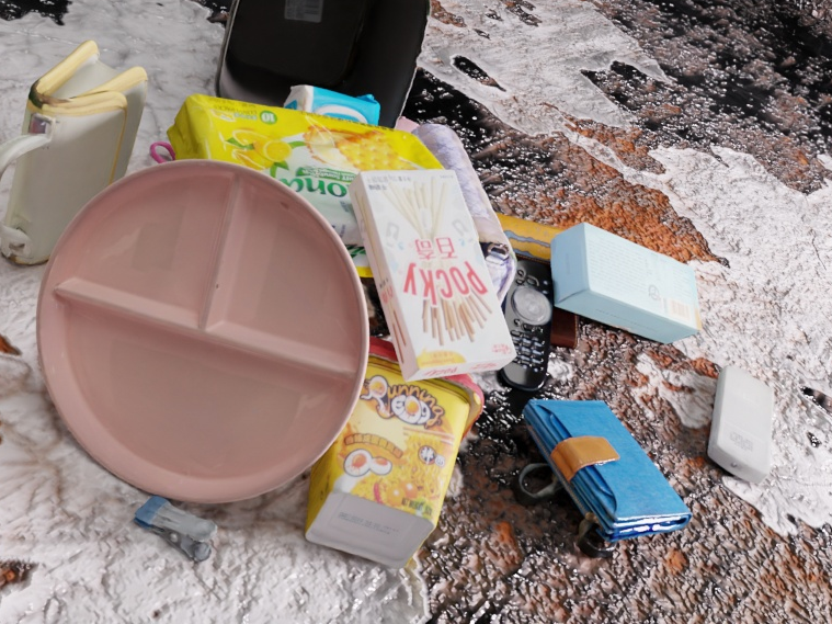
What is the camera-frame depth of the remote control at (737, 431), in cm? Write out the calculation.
Edge pixels: (749, 374), (736, 475)
Actual span across the line of sight: about 10.0 cm
Span in the image = sqrt((749 - 736)^2 + (475 - 374)^2) = 102 px
Focal length: about 1010 px
Depth = focal length * actual span / span in the image = 1010 * 10.0 / 102 = 99.0 cm
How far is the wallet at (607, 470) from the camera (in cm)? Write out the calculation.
Edge pixels: (548, 400), (650, 534)
Actual span across the line of sight: about 14.0 cm
Span in the image = sqrt((650 - 548)^2 + (534 - 400)^2) = 168 px
Depth = focal length * actual span / span in the image = 1010 * 14.0 / 168 = 84.2 cm
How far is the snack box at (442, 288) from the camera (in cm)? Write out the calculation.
Edge pixels: (402, 171), (462, 374)
Actual span across the line of sight: about 15.4 cm
Span in the image = sqrt((462 - 402)^2 + (374 - 171)^2) = 212 px
Depth = focal length * actual span / span in the image = 1010 * 15.4 / 212 = 73.4 cm
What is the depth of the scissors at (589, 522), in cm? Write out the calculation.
Edge pixels: (524, 466), (606, 558)
Actual span across the line of sight: about 10.3 cm
Span in the image = sqrt((606 - 524)^2 + (558 - 466)^2) = 123 px
Depth = focal length * actual span / span in the image = 1010 * 10.3 / 123 = 84.6 cm
